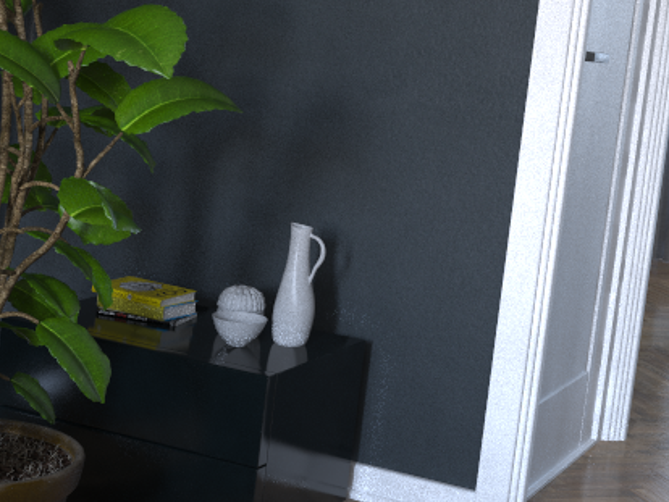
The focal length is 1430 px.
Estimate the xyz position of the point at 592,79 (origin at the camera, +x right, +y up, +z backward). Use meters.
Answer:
(0.64, 0.43, -3.52)

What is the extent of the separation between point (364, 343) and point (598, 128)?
2.84 ft

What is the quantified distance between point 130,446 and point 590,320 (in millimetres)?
1392

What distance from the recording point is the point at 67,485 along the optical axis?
2.53 metres

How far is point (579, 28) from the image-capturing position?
3.10m

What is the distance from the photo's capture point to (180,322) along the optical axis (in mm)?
3303

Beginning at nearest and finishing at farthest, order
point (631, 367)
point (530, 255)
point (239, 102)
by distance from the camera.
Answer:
point (530, 255), point (239, 102), point (631, 367)

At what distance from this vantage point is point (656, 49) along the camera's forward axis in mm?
3932

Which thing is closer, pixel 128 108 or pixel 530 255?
pixel 128 108

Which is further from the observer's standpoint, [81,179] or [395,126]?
[395,126]

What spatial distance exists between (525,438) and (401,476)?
12.6 inches

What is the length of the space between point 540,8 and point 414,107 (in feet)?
1.27

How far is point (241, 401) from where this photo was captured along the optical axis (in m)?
2.96

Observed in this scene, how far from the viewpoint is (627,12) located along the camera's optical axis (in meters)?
3.71

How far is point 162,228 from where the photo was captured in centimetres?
364

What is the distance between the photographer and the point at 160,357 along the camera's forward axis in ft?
9.96

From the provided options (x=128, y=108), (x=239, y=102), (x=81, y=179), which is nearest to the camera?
(x=81, y=179)

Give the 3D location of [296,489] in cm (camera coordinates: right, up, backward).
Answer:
(-8, -51, -314)

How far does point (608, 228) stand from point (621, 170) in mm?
167

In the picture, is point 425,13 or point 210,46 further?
point 210,46

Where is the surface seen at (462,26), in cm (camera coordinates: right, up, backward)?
(29, 51, -323)

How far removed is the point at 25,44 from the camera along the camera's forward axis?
7.70 feet

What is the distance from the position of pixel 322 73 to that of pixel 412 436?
88 cm
